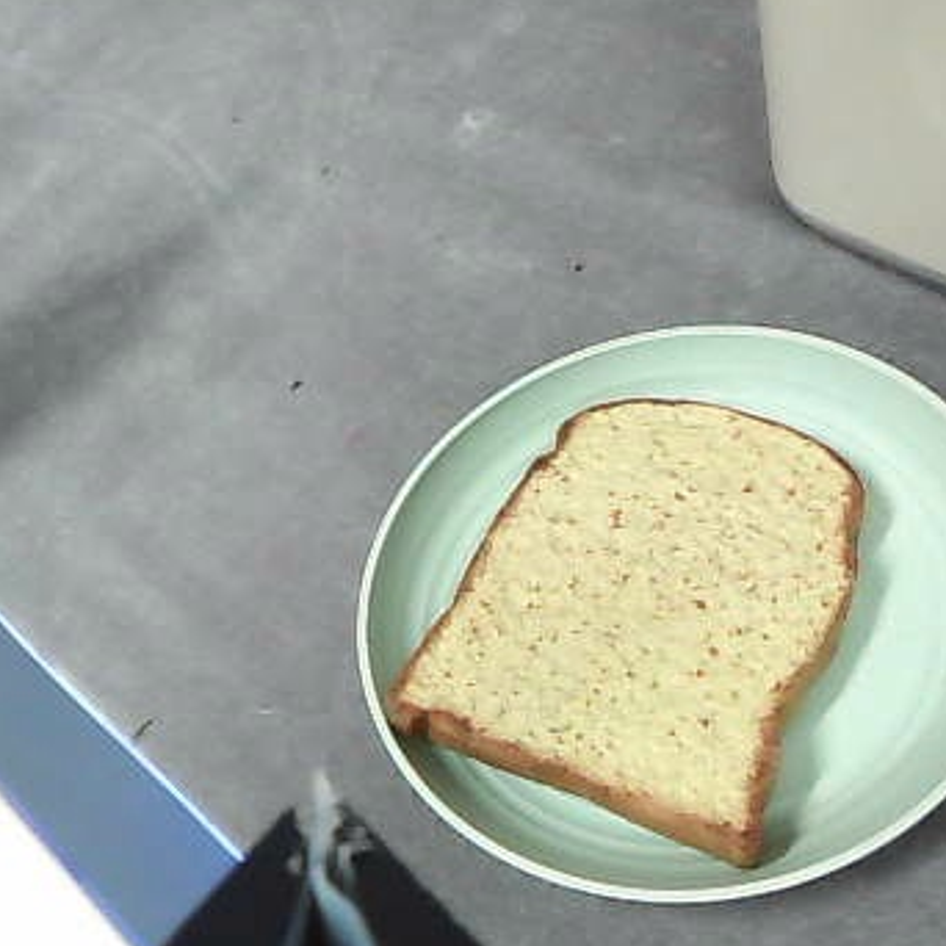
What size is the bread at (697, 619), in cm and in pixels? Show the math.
Actual span ≈ 11.0 cm
Opposite edges: (487, 537), (819, 668)
Span in pixels = √((819 - 487)² + (668 - 537)²) = 357 px
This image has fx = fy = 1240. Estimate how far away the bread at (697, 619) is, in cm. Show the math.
Distance = focal length · actual span / span in pixels = 1240 · 11.0 / 357 = 38.2 cm
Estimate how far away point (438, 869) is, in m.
0.388
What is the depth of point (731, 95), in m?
0.498
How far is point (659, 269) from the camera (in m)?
0.469
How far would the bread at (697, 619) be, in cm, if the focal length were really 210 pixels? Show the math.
Distance = focal length · actual span / span in pixels = 210 · 11.0 / 357 = 6.5 cm
